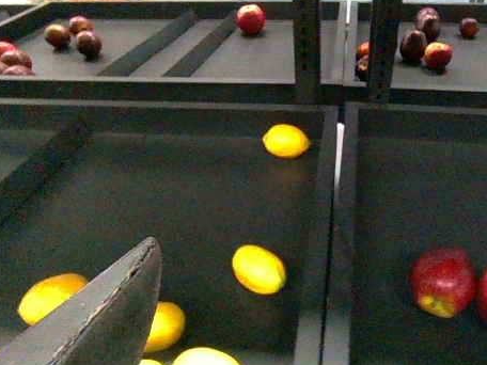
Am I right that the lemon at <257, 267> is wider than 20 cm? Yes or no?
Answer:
no
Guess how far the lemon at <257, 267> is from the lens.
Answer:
55.0 cm
